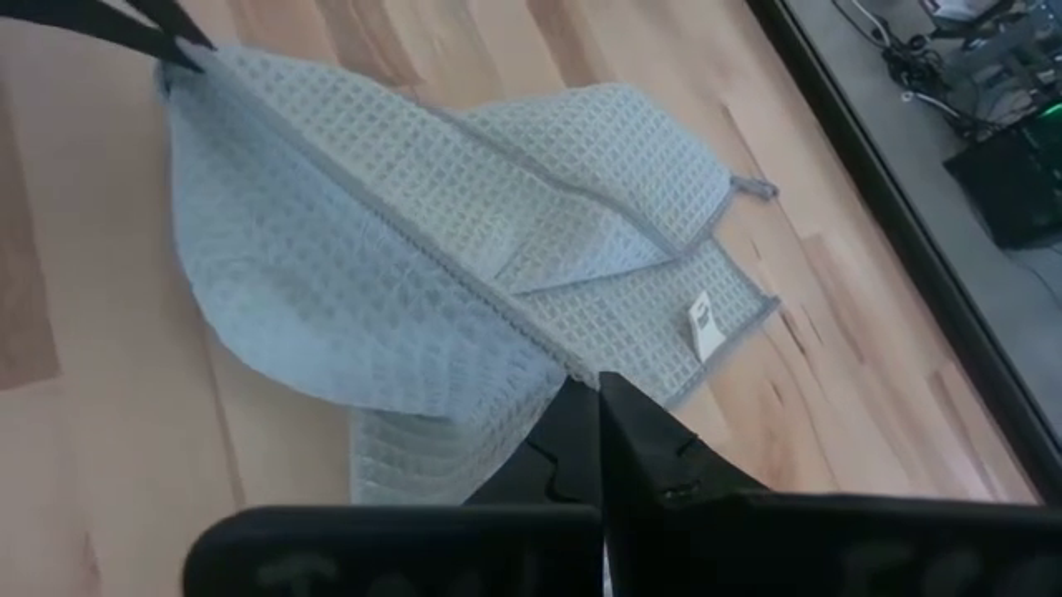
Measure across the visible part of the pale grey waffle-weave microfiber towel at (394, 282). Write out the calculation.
Actual size ≈ 29.1 cm
Edge pixels: (181, 262), (762, 319)
Size in the image = √((762 − 181)² + (319 − 262)²) = 584 px
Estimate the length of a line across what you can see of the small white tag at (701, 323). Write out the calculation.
Actual size ≈ 2.9 cm
Edge pixels: (693, 303), (713, 351)
Size in the image = √((713 − 693)² + (351 − 303)²) = 52 px
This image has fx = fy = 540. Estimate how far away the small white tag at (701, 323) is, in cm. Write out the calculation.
Depth = focal length × actual size / size in the image = 540 × 2.9 / 52 = 30.1 cm
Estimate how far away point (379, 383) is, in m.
0.199
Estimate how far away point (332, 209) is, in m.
0.211
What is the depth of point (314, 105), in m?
0.236
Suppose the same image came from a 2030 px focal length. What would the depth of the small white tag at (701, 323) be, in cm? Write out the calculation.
Depth = focal length × actual size / size in the image = 2030 × 2.9 / 52 = 113.2 cm
